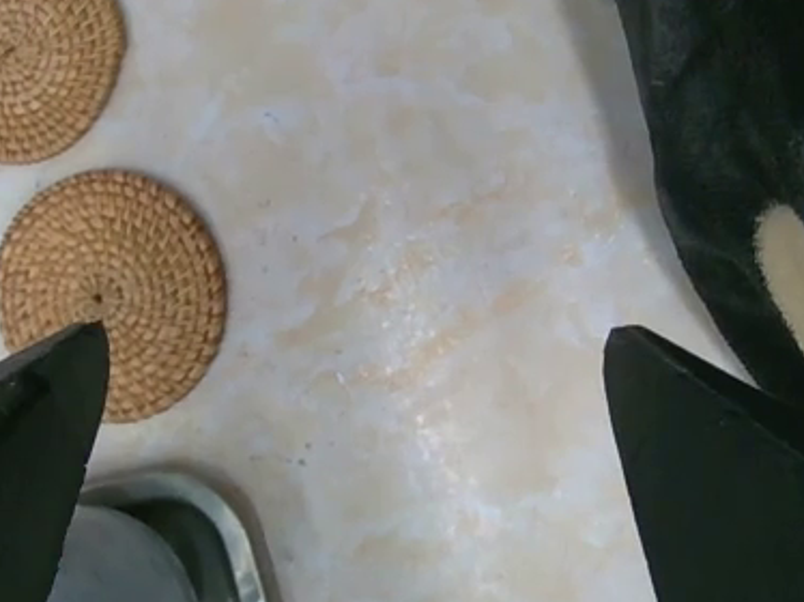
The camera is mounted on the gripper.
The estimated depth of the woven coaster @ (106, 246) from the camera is 35.3 centimeters.
